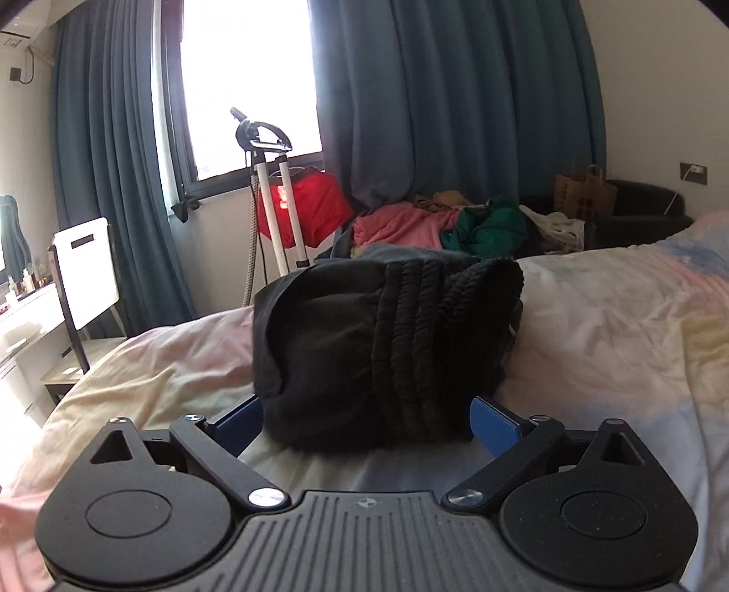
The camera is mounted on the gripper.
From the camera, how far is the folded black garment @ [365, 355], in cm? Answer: About 24.8 centimeters.
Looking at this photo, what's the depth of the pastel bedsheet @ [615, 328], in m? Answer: 0.362 meters, roughly.
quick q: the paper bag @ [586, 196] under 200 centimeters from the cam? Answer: yes
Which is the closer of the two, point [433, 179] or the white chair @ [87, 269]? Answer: The white chair @ [87, 269], by the look of it.
